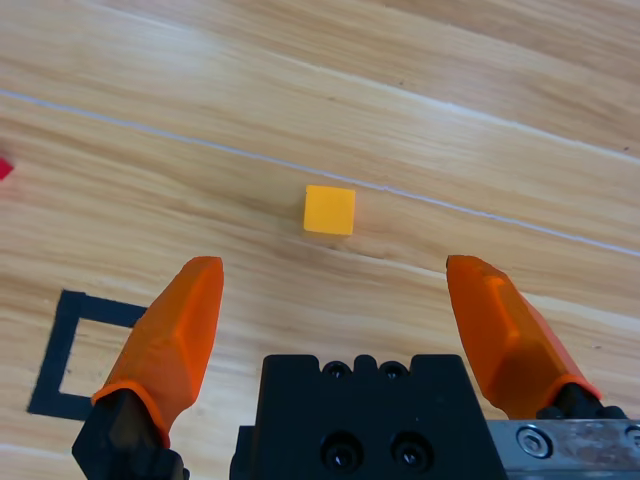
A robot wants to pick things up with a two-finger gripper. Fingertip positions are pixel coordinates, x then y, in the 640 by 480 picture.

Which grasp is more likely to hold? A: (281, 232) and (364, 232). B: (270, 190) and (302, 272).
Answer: A

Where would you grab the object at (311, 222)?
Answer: [[289, 213], [358, 218]]

